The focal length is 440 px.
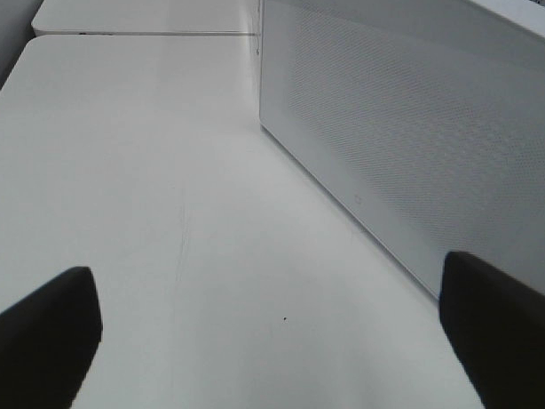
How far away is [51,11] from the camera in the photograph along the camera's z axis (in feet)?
2.31

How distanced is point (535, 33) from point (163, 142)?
399 millimetres

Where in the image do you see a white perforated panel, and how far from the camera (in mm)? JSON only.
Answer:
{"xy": [416, 123], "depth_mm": 321}

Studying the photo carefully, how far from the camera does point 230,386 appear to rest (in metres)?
0.35

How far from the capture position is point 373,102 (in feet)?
1.15

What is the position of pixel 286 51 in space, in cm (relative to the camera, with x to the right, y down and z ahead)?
(1.4, -15.2, 43.0)

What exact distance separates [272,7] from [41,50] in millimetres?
404

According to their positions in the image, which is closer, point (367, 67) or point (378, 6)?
point (378, 6)

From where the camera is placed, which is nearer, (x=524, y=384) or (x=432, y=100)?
(x=524, y=384)

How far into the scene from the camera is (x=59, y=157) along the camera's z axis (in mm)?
500

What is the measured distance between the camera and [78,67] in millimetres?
613

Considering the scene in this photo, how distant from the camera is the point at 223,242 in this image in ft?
1.43

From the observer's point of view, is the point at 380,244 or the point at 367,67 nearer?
the point at 367,67

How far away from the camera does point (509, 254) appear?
11.80 inches

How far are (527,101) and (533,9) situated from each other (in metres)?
0.05

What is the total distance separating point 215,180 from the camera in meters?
0.49

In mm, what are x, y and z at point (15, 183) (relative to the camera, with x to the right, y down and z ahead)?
(-275, -23, 473)

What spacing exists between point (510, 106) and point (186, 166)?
34.0cm
